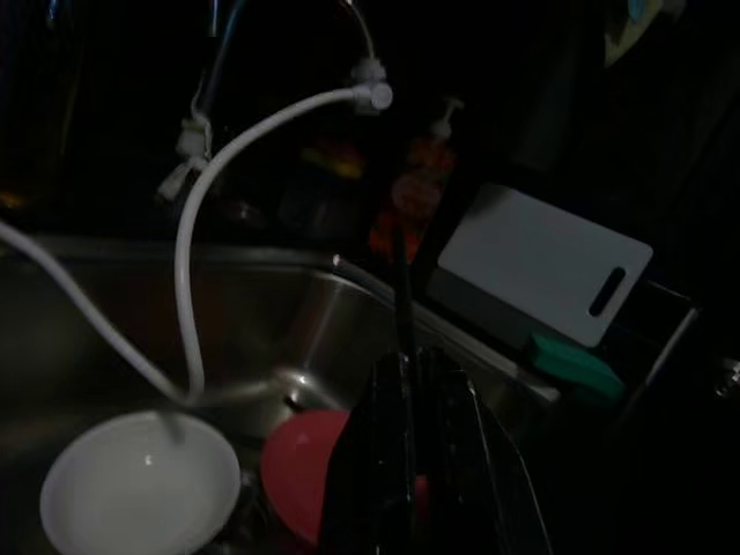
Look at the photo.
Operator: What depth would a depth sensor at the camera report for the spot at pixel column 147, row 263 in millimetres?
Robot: 453
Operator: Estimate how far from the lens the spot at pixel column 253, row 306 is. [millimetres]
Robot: 587
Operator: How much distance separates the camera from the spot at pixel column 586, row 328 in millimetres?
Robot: 673
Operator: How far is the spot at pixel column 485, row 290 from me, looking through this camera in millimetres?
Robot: 760
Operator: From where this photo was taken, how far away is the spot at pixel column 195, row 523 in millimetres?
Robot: 393
